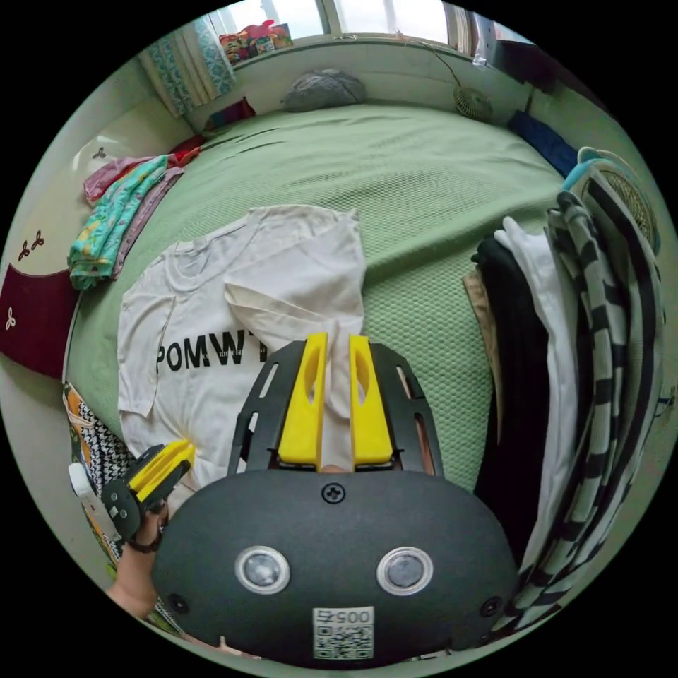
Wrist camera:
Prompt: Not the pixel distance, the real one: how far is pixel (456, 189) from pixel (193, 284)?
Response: About 18.0 inches

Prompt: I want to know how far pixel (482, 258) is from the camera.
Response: About 6.3 inches

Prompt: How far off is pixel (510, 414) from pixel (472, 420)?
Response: About 1.9 inches

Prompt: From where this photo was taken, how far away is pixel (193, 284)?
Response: About 9.9 inches

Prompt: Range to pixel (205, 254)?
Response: About 10.2 inches

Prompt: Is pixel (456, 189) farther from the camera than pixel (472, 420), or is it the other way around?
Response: Pixel (456, 189)

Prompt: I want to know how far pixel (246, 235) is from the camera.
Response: About 10.2 inches

